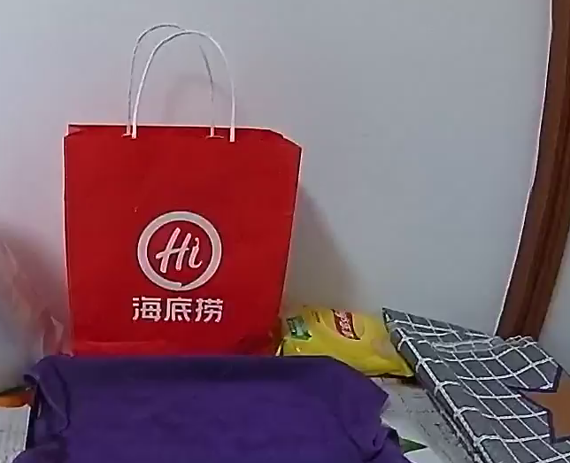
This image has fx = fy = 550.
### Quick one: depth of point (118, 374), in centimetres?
54.4 cm

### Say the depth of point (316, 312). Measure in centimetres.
69.7 cm

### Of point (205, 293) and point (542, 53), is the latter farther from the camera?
yes

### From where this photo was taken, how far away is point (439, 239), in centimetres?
79.5 cm

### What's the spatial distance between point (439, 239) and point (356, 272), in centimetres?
14.3 cm

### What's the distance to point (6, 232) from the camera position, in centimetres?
59.3 cm

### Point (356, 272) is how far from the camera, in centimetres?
76.5 cm

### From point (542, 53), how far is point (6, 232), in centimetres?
80.8 cm

